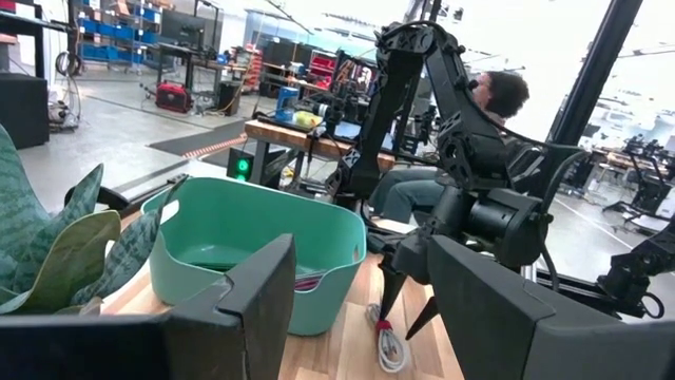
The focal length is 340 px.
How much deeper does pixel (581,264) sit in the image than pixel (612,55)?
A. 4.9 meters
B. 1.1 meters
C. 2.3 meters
C. 2.3 meters
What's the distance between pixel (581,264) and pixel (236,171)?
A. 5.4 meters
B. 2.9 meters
B. 2.9 meters
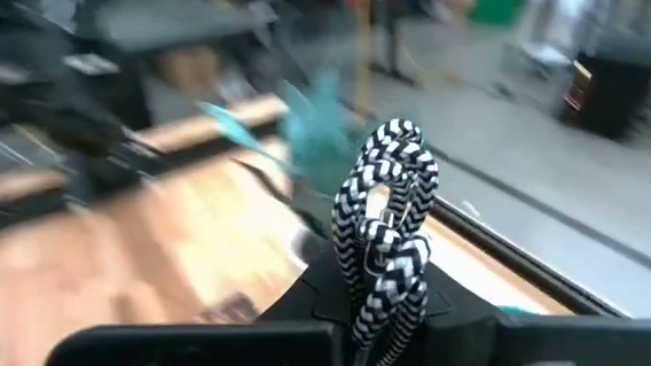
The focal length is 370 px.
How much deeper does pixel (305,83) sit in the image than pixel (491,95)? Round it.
0.6 meters.
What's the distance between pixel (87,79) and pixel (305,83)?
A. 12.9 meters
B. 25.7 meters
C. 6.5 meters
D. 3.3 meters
D. 3.3 meters
